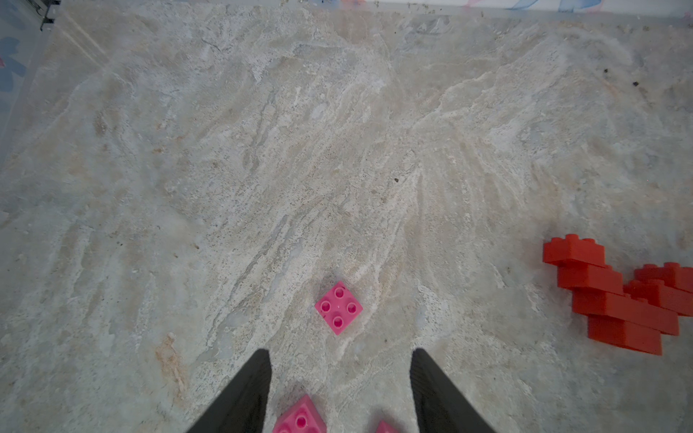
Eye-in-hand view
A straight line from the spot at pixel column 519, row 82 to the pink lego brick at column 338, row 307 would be three hundred thirty-six millimetres long.
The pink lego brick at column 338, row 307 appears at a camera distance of two hundred fourteen millimetres.
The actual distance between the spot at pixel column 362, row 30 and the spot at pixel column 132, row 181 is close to three hundred sixteen millimetres.
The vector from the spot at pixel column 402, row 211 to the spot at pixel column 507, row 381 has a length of one hundred seventy-five millimetres.
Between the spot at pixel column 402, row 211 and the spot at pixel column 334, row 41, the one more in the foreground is the spot at pixel column 402, row 211.
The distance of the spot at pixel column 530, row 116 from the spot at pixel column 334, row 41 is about two hundred fifty-four millimetres.
